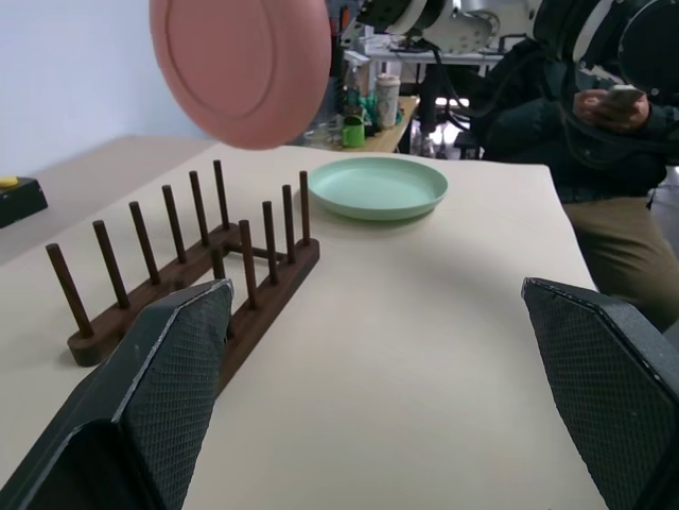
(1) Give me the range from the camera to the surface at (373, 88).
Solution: 110.3 cm
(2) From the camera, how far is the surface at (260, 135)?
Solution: 35.9 cm
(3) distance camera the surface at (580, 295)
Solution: 8.2 cm
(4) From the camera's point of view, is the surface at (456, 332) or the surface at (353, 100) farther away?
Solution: The surface at (353, 100)
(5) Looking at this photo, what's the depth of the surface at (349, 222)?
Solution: 47.9 cm
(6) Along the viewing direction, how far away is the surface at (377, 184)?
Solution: 57.1 cm
